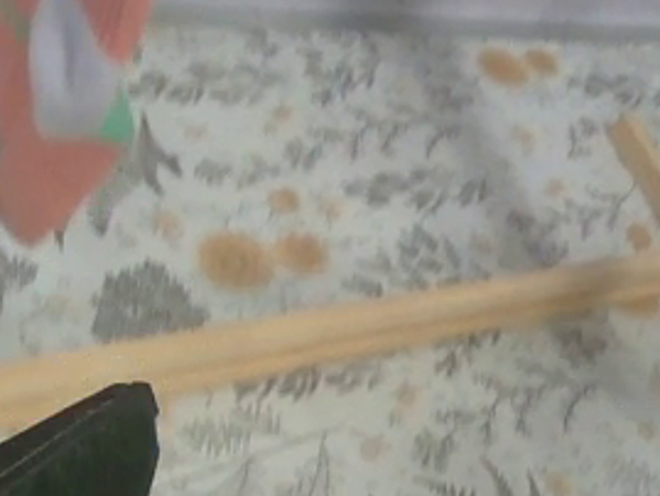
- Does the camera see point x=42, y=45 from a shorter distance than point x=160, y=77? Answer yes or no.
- Yes.
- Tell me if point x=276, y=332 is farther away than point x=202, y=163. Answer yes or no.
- No.
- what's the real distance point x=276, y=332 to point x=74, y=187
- My estimate is 13.6 cm.
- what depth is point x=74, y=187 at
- About 41.6 cm from the camera.
